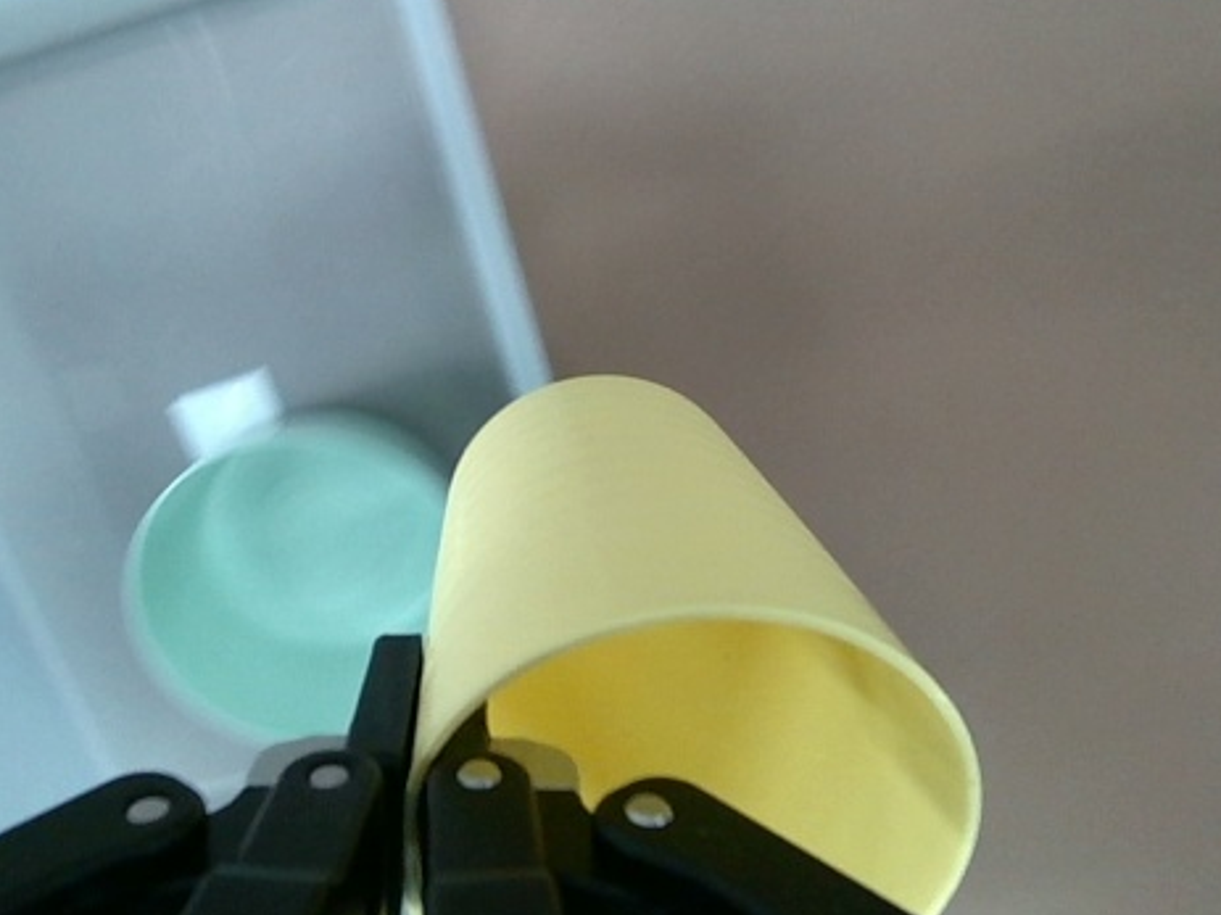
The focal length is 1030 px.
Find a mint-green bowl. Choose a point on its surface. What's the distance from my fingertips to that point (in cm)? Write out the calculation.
Where the fingertips would meet: at (429, 695), depth ≈ 16.4 cm
Mint-green bowl: at (288, 576), depth ≈ 39.0 cm
Forward = object depth − fingertip depth = 39.0 − 16.4 = 22.6 cm
Right of the fingertips ≈ -6.8 cm
Down from the fingertips ≈ 4.0 cm
Straight-line distance = √(forward² + right² + down²) = √(22.6² + (-6.8)² + 4.0²) = 23.9 cm
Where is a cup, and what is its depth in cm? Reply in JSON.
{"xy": [697, 644], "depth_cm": 20.2}
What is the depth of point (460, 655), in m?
0.137
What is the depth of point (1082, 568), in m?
0.391
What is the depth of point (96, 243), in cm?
35.3
